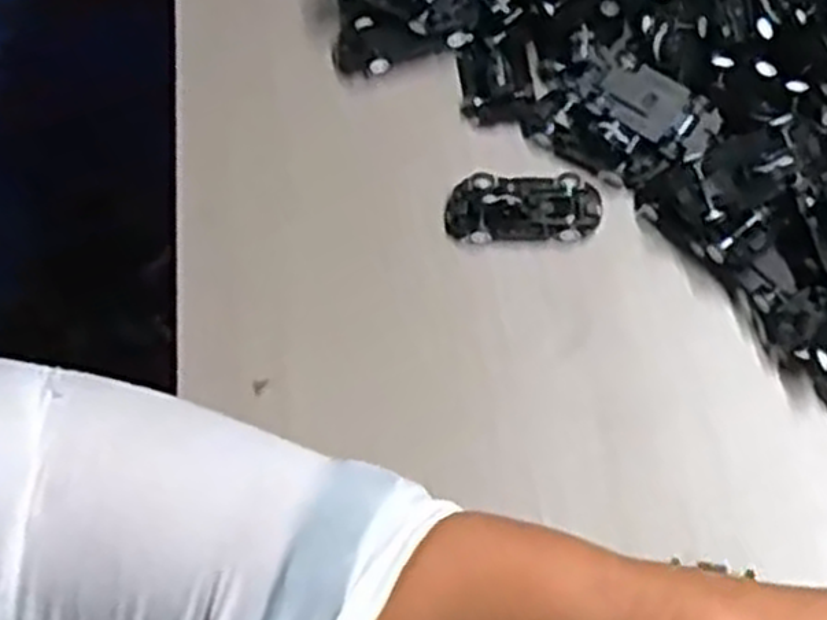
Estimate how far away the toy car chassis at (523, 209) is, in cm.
46.8
